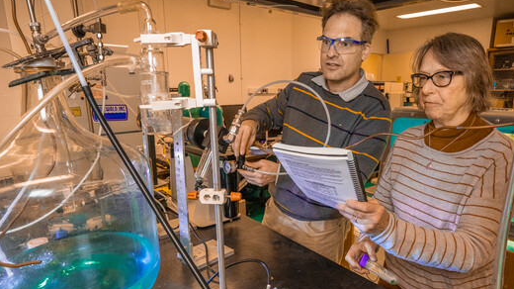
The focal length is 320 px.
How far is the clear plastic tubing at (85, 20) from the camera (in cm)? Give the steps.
Endpoints: (34, 38), (128, 5)
Actual size ≈ 20.4 cm
Apparent size = √((128 - 34)² + (38 - 5)²) = 100 px
Depth = focal length × actual size / apparent size = 320 × 20.4 / 100 = 65.3 cm
